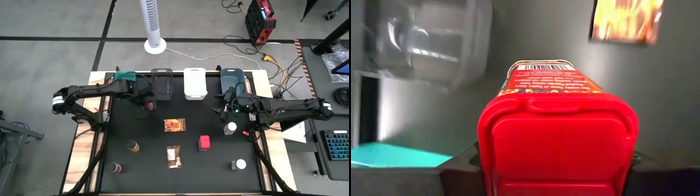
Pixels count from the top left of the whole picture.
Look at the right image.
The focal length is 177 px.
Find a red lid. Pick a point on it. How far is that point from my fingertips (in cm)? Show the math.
Where the fingertips would meet: pixel (543, 130), depth ≈ 11.0 cm
Red lid: pixel (486, 160), depth ≈ 5.8 cm
Ahead = object depth - fingertip depth = 5.8 - 11.0 = -5.2 cm
Right of the fingertips ≈ -2.4 cm
Down from the fingertips ≈ 0.1 cm
Total distance = sqrt(ahead^2 + right^2 + down^2) = sqrt((-5.2)^2 + (-2.4)^2 + 0.1^2) = 5.7 cm
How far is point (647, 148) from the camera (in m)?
0.235
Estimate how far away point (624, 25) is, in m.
0.207
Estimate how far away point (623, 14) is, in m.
0.208
